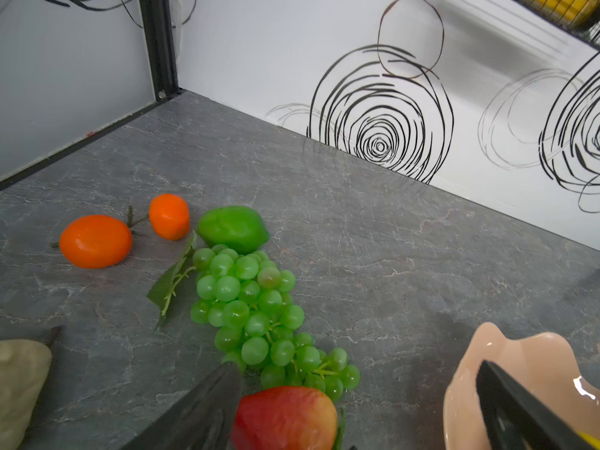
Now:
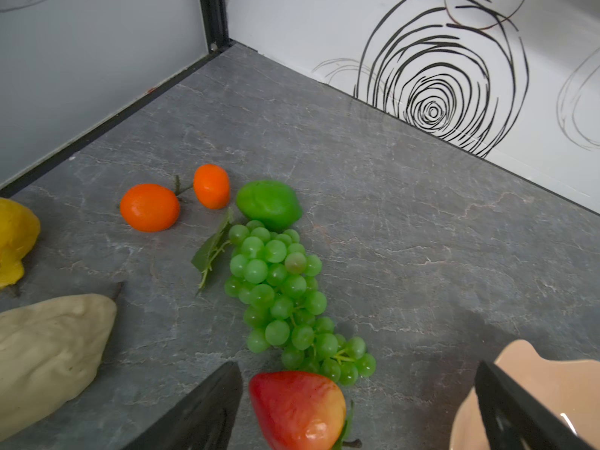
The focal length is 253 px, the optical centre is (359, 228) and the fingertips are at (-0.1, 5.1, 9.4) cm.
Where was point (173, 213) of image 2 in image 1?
[125, 245]
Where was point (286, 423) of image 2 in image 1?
[274, 439]
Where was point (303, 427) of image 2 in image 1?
[295, 437]
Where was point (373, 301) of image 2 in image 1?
[349, 314]
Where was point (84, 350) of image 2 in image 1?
[12, 404]
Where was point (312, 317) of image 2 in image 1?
[290, 333]
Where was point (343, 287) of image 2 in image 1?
[317, 305]
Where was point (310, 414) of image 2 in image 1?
[301, 423]
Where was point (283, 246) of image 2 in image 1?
[254, 262]
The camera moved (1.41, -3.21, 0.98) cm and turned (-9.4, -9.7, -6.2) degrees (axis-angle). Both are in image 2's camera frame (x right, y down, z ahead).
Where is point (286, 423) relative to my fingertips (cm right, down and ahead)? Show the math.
Same point in image 1: (274, 439)
Lens distortion: small
Without the rotation = (274, 439) rotated by (9.4, 9.7, 6.2) degrees = (309, 363)
Parallax in y = 363 − 423 = -60 px
Pixels from centre = 363 − 228 = 135 px
Depth = (focal length × move down − pixels from centre × move ahead) / parallax = (253 × (-3.21) − 135 × 0.98) / (-60) = (-812.13 − 132.3) / (-60) = -944.43 / (-60) = 15.7 cm
Right of the camera ≈ -4.6 cm
Down from the camera ≈ 11.3 cm
From the fingertips = (right, down, depth) − fingertips = (-4.6, 11.3, 15.7) − (-0.1, 5.1, 9.4) = (-4.5, 6.2, 6.3) cm
Between the fingers? no
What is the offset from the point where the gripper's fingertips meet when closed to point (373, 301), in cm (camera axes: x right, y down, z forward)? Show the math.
Same point in image 1: (349, 314)
Lens distortion: small
Without the rotation = (349, 314) rotated by (9.4, 9.7, 6.2) degrees = (385, 271)
Parallax in y = 271 − 301 = -30 px
Pixels from centre = 271 − 228 = 43 px
Depth = (focal length × move down − pixels from centre × move ahead) / parallax = (253 × (-3.21) − 43 × 0.98) / (-30) = (-812.13 − 42.14) / (-30) = -854.27 / (-30) = 28.5 cm
Right of the camera ≈ 1.6 cm
Down from the camera ≈ 7.6 cm
From the fingertips = (right, down, depth) − fingertips = (1.6, 7.6, 28.5) − (-0.1, 5.1, 9.4) = (1.7, 2.5, 19.1) cm
Between the fingers? no
